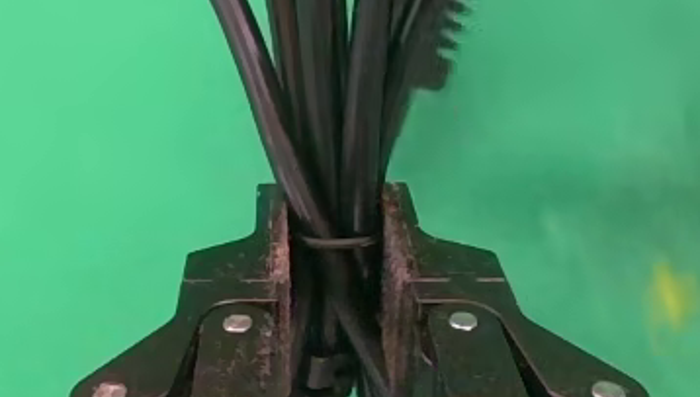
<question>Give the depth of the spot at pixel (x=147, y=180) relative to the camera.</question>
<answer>Its depth is about 9 in.</answer>
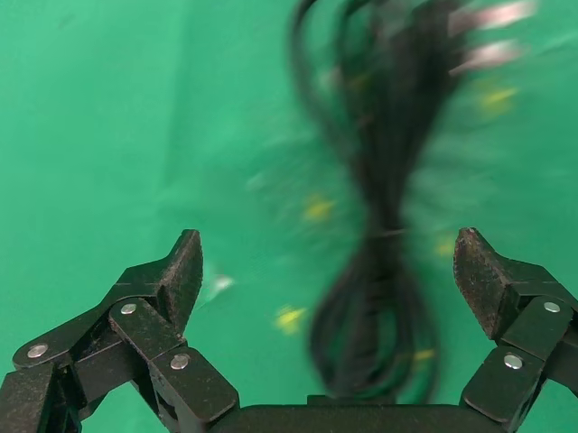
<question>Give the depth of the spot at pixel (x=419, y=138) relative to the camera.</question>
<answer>Its depth is about 8 in.</answer>
